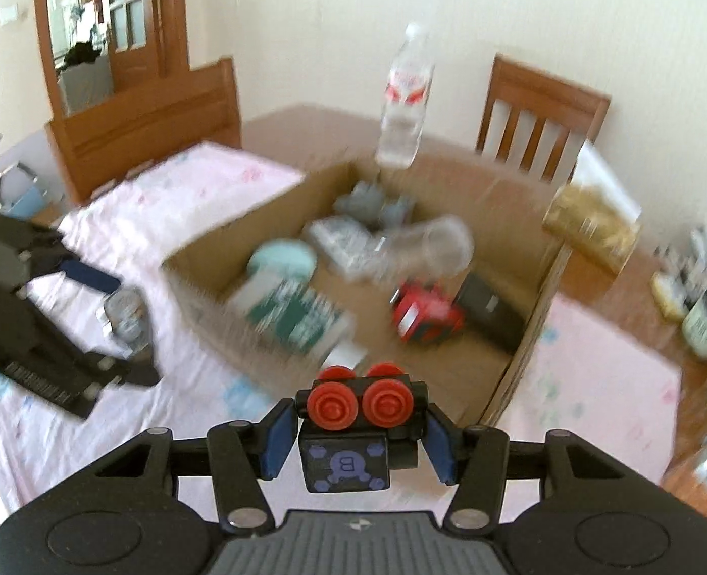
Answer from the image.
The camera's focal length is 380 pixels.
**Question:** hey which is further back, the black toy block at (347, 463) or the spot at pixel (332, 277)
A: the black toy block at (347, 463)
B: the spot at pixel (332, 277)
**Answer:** B

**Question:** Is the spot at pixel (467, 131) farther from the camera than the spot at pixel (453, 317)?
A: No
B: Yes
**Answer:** B

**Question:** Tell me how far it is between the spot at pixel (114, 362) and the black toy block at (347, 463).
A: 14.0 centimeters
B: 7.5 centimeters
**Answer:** A

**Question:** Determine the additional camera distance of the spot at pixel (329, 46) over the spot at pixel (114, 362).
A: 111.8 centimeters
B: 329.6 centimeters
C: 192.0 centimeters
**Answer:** A

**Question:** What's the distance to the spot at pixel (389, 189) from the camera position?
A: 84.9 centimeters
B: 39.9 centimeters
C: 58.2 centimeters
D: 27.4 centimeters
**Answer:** B

